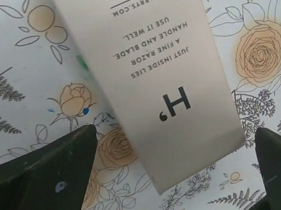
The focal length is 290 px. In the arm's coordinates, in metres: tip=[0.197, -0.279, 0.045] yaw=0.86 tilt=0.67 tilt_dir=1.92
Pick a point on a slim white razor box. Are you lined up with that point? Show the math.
Slim white razor box: pixel (141, 31)
Where the gripper would land if lowered straight down: (175, 133)
Offset right in the picture ≈ -0.019 m
Offset up in the picture ≈ 0.054 m
Picture right, in the arm's axes = (cos(yaw), sin(yaw)) = (cos(0.86), sin(0.86)) = (0.652, 0.758)
Picture up, in the arm's axes = (-sin(yaw), cos(yaw)) = (-0.758, 0.652)
Move = offset right · picture right + offset up · picture up = -0.019 · (0.652, 0.758) + 0.054 · (-0.758, 0.652) = (-0.053, 0.021) m
Goal = tip + move = (0.197, -0.279) + (-0.053, 0.021) = (0.144, -0.258) m
Distance to move = √((-0.053)² + 0.021²) = 0.057 m
Lined up (within 0.02 m)? 0.057 ≥ 0.02, so no
